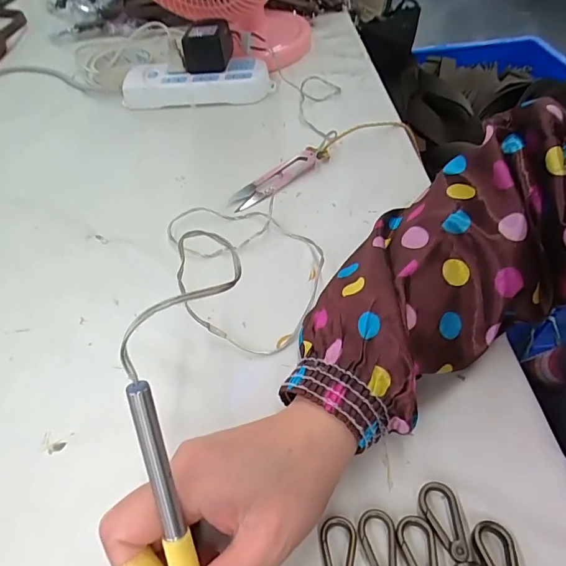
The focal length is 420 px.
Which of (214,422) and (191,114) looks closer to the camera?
(214,422)

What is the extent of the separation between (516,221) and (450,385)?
0.355 ft

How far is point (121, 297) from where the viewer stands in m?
0.35

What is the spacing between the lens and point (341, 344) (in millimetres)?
239

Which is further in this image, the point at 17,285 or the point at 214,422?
the point at 17,285

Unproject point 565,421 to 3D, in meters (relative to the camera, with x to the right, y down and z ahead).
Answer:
(0.173, 0.085, 0.258)

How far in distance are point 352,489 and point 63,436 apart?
0.18m

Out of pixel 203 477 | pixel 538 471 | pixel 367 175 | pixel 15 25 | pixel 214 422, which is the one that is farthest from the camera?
pixel 15 25

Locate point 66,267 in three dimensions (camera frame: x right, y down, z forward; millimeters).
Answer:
(-190, -14, 370)

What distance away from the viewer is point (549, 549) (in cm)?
21.1

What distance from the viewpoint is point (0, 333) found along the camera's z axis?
331mm

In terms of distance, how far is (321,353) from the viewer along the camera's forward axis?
24.6 centimetres

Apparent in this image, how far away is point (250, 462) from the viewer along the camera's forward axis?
188 millimetres

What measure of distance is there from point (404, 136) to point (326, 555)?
0.40 metres

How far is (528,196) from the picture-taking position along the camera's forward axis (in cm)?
25.0

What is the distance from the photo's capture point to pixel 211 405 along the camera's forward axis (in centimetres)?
28.2

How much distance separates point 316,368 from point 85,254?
0.26m

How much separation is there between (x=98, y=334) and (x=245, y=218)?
0.532 ft

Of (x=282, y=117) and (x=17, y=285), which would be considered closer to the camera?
(x=17, y=285)

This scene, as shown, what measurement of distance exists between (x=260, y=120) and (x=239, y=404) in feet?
1.18

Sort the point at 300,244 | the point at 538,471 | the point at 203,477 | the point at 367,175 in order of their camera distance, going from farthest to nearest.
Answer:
the point at 367,175 → the point at 300,244 → the point at 538,471 → the point at 203,477

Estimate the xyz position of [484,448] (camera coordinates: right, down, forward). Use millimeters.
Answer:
(117, 96, 245)

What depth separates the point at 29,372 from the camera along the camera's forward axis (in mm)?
306
